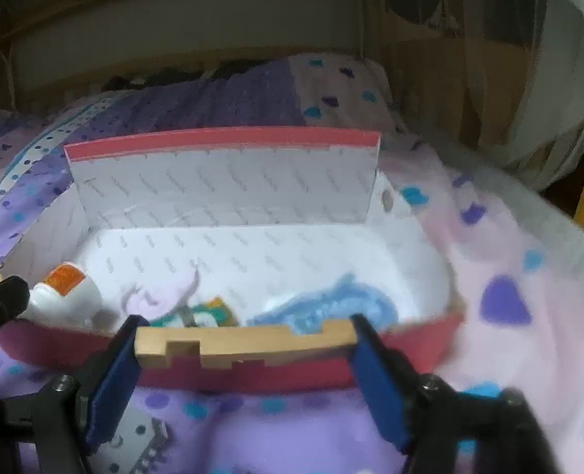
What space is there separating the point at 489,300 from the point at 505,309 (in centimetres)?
1.3

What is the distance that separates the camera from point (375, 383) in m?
0.087

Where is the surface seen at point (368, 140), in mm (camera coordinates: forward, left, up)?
(246, -64, 78)

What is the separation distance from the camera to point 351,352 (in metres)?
0.108

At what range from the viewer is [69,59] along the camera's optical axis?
1.125 metres

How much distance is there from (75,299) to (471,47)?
29.10 inches

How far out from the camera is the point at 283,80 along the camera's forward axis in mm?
713

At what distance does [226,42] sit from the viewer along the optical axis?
3.873 feet

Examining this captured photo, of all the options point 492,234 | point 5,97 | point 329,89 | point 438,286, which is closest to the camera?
point 438,286

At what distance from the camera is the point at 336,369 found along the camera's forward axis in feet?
0.460

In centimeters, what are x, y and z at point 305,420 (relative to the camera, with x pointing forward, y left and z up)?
(13.3, -0.9, -8.6)

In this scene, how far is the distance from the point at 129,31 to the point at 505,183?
1533 millimetres

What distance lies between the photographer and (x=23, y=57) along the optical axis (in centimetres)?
104.6

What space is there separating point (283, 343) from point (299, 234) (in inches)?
6.92

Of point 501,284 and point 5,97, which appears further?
point 5,97

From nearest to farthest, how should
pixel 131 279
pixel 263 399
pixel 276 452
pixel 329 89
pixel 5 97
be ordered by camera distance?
pixel 276 452 → pixel 263 399 → pixel 131 279 → pixel 329 89 → pixel 5 97

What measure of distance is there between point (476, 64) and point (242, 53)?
3.383 ft

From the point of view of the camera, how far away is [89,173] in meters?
0.240

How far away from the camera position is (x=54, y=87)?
3.926 ft

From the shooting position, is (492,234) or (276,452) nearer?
(276,452)

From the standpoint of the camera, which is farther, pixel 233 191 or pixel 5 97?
pixel 5 97

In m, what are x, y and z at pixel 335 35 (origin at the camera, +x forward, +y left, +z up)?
(1.176, -0.218, 0.870)

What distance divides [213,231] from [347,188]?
12.4 cm
